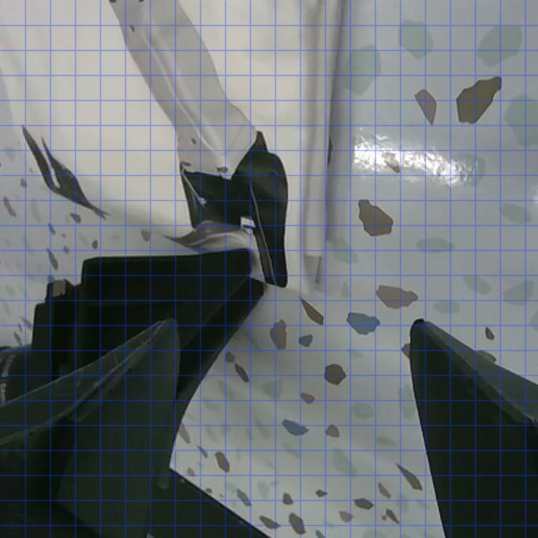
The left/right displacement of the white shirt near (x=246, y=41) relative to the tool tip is 2.1 cm left.
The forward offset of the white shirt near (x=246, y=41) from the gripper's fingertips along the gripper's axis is 13.3 cm.
